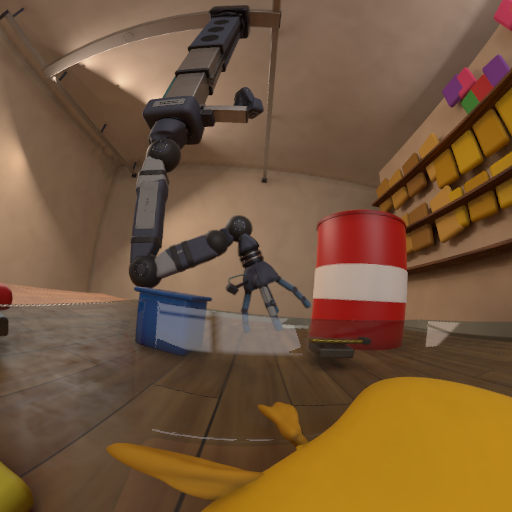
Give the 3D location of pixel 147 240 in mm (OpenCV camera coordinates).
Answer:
(-264, -38, 497)

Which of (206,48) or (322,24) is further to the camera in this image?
(322,24)

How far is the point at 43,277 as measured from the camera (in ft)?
5.692

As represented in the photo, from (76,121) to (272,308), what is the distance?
318.2 cm

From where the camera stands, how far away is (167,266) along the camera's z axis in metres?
0.506

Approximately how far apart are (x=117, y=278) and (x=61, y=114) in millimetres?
2297

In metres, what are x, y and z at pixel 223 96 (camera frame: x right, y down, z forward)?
(-0.303, -1.485, 1.688)

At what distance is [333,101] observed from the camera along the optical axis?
158.2 cm

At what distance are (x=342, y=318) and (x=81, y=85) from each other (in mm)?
2874

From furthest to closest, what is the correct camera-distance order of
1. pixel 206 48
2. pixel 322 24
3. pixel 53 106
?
pixel 53 106 > pixel 322 24 > pixel 206 48

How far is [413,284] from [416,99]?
1.611 meters

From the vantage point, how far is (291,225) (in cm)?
278.1

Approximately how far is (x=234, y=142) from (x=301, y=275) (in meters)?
1.797

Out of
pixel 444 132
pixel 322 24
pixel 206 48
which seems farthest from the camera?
pixel 444 132

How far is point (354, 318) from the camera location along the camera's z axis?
602mm

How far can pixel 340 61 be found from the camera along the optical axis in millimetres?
1146

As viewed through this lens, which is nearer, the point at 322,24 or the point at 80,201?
the point at 322,24

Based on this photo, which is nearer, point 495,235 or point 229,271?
point 495,235

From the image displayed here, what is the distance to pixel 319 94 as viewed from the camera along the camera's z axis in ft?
5.044

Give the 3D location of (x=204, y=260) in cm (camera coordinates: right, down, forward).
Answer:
(-12.7, 1.1, 53.7)

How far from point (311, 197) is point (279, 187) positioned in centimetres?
45.1

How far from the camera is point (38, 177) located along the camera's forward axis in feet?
4.817

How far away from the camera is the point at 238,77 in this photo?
1.457m
